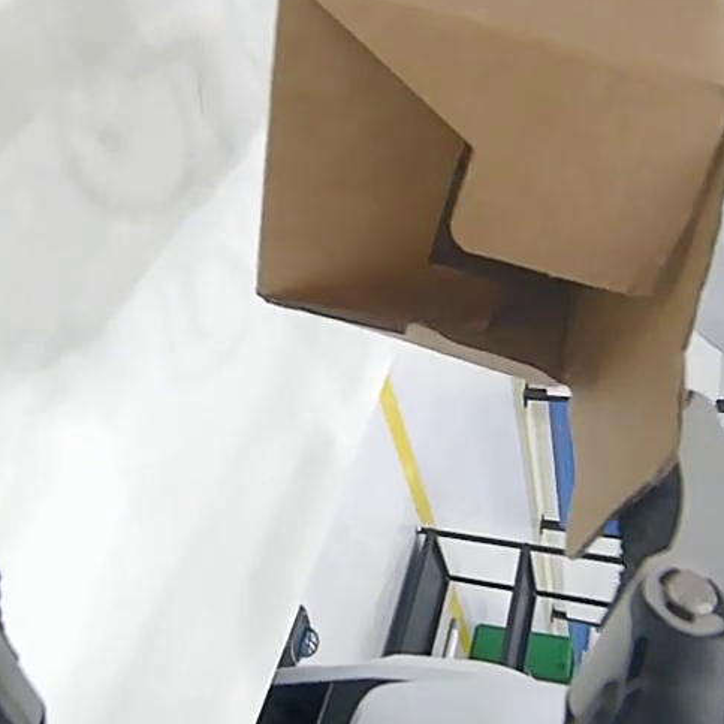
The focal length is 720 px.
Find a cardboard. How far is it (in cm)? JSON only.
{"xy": [507, 124], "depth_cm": 12.6}
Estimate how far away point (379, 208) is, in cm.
15.8
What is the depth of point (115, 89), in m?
0.264
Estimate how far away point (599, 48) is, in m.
0.117
